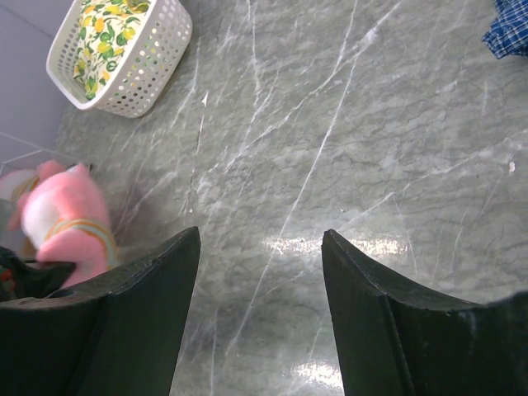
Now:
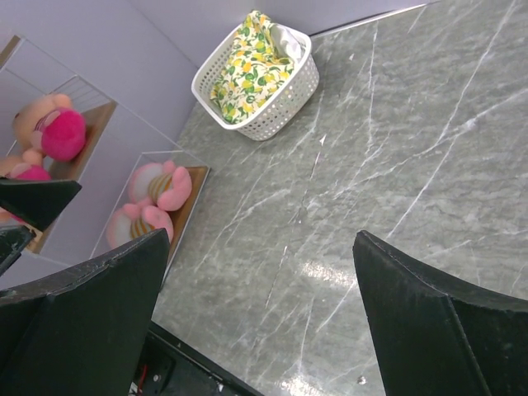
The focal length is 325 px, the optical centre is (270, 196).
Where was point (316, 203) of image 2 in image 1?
[206, 182]
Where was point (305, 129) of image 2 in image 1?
[185, 91]
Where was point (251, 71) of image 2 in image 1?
[105, 29]
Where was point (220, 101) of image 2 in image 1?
[83, 78]
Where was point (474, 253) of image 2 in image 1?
[400, 210]
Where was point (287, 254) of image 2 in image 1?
hidden
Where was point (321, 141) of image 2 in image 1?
[203, 101]
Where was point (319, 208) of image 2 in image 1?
[210, 188]
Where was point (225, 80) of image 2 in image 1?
[79, 48]
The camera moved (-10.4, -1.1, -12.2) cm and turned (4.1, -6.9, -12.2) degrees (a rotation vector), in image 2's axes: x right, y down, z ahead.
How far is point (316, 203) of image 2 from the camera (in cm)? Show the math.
Same point in image 1: (206, 182)
Lens distortion: small
With the camera's turn undone = (206, 182) rotated by (-4.1, 6.9, 12.2) degrees = (248, 196)
Disparity in x = 248 - 316 = -68 px
Pixels from centre = 248 - 270 = -22 px
Depth = (focal length * move right - pixels from centre * move ahead) / disparity = (325 * (-10.4) - (-22) * (-12.2)) / (-68) = (-3380 - 268.4) / (-68) = -3648.4 / (-68) = 53.7 cm
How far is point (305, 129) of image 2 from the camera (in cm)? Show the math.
Same point in image 1: (185, 91)
Lens distortion: small
With the camera's turn undone = (185, 91) rotated by (-4.1, 6.9, 12.2) degrees = (247, 107)
Disparity in x = 247 - 305 = -58 px
Pixels from centre = 247 - 270 = -23 px
Depth = (focal length * move right - pixels from centre * move ahead) / disparity = (325 * (-10.4) - (-23) * (-12.2)) / (-58) = (-3380 - 280.6) / (-58) = -3660.6 / (-58) = 63.1 cm
